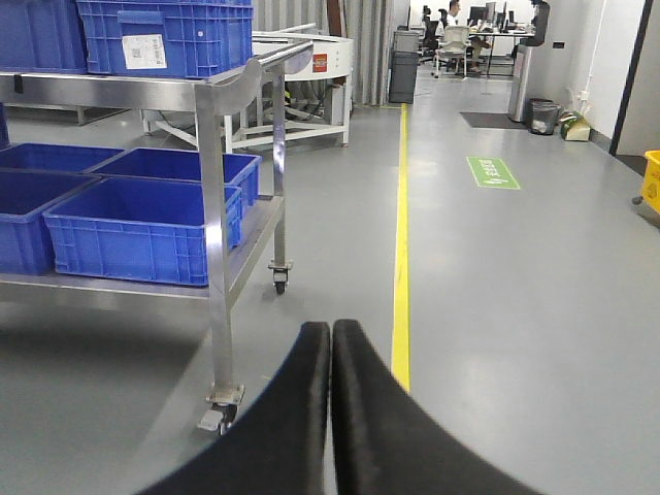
The range from the camera to point [119, 237] is 1.26 m.
In camera coordinates, point [63, 468] has a depth of 1.23 m.
Out of point [402, 166] and point [573, 473], closest to the camera is point [573, 473].
The distance from the camera to point [495, 420] is 1.43 m.
Of point [311, 198] and point [543, 466], the one sitting further away is point [311, 198].
Point [573, 473] and point [119, 237] are 1.26 m apart.
